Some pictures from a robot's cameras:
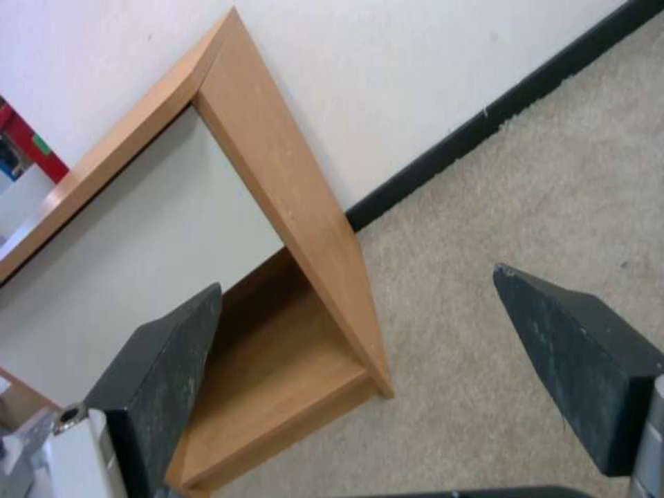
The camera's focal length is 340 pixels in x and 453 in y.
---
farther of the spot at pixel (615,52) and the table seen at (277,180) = The spot at pixel (615,52).
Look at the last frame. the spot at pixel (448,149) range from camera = 31.4 in.
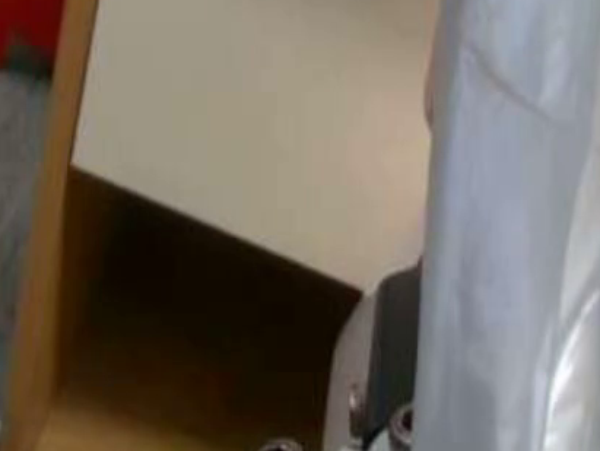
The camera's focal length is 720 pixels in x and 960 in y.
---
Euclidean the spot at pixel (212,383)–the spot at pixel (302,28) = 12.9 in.
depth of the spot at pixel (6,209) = 29.0 in.
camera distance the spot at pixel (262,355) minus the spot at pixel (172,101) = 11.7 in.
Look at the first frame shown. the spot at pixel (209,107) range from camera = 12.8 in.
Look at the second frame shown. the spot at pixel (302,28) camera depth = 12.5 in.
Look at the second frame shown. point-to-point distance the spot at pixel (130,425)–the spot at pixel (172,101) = 10.3 in.
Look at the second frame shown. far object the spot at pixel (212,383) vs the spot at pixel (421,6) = The spot at pixel (212,383).
